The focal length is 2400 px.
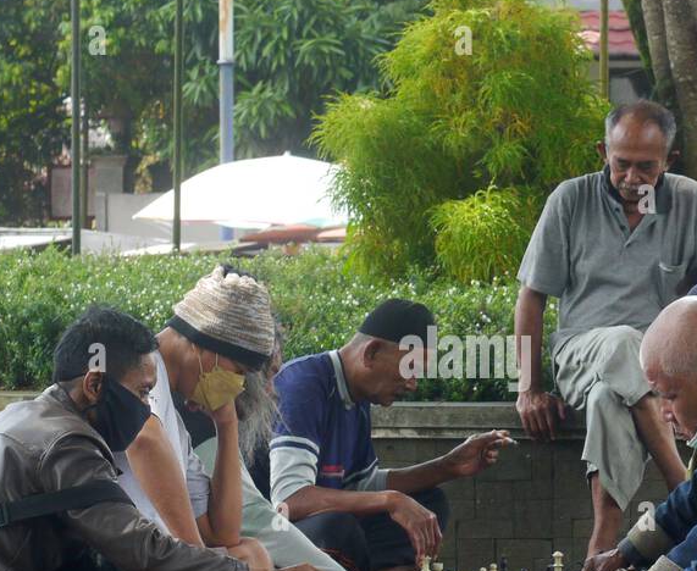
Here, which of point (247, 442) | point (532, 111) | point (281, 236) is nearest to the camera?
point (247, 442)

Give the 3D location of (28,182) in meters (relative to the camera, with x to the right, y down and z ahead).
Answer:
(-6.10, -1.96, 46.37)

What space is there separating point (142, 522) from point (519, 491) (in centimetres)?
473

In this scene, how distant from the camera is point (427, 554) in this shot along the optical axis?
367 inches

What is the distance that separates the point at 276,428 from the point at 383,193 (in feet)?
16.9

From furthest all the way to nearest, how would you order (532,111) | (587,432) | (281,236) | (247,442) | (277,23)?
(277,23)
(281,236)
(532,111)
(587,432)
(247,442)

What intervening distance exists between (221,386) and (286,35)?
104ft

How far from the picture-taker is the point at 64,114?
44.0m

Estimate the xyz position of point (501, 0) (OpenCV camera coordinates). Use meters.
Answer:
(0.96, -1.78, 15.10)

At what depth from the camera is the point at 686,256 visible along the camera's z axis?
10455 mm

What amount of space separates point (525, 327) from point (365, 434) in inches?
51.4

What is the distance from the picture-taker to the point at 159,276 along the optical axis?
1483cm

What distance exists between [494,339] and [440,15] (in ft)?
11.3

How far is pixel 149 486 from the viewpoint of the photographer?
7598 millimetres

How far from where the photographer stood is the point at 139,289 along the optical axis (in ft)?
46.2

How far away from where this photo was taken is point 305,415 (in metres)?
9.33

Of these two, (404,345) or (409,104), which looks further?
(409,104)

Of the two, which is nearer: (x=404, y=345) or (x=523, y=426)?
(x=404, y=345)

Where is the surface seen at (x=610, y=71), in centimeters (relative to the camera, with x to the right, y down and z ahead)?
(322, -262, 2946)

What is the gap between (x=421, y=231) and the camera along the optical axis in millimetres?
14465

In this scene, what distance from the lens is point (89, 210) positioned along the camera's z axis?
4931cm

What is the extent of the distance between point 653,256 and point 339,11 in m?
29.6
